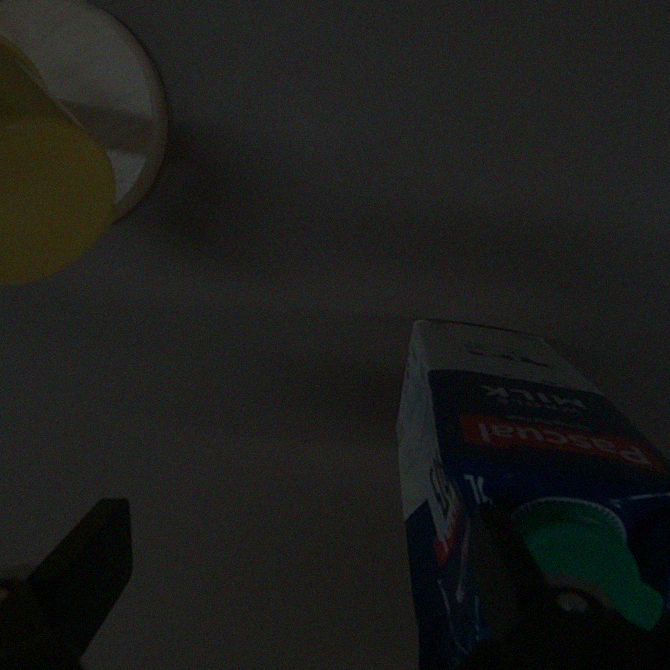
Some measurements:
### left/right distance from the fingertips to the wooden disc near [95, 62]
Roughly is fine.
Left 13 cm

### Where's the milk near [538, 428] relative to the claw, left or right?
Right

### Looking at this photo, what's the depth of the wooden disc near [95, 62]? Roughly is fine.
32 cm

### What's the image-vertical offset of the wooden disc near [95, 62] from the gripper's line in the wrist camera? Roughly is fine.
Up 19 cm

